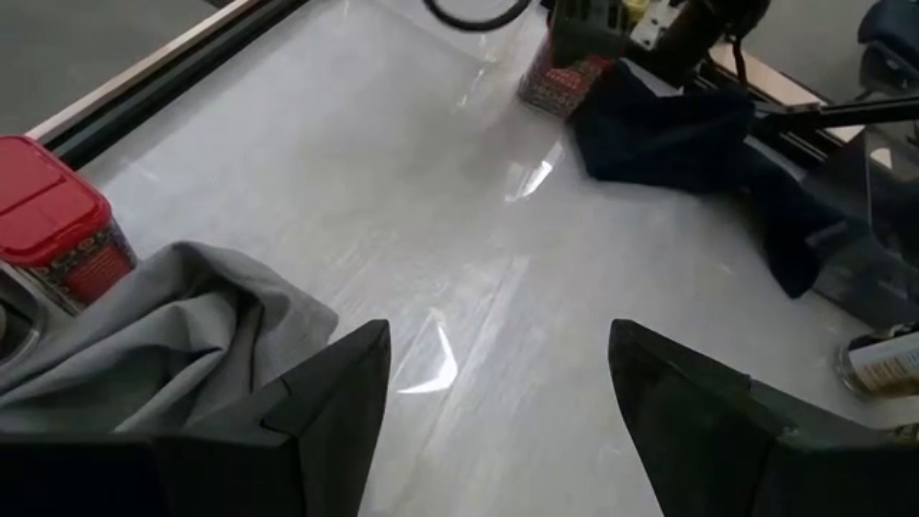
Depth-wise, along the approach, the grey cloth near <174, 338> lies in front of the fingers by 9 cm.
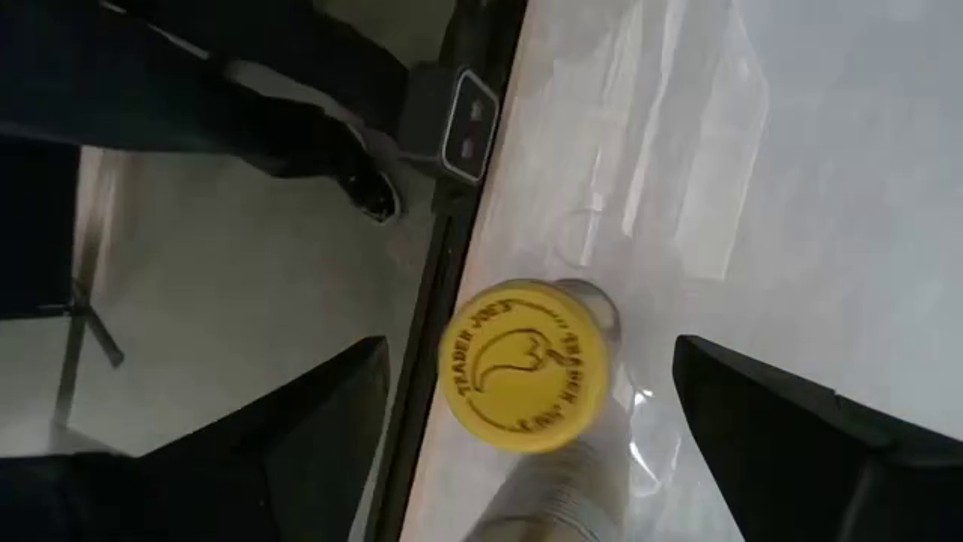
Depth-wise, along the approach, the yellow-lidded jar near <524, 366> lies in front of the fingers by 2 cm.
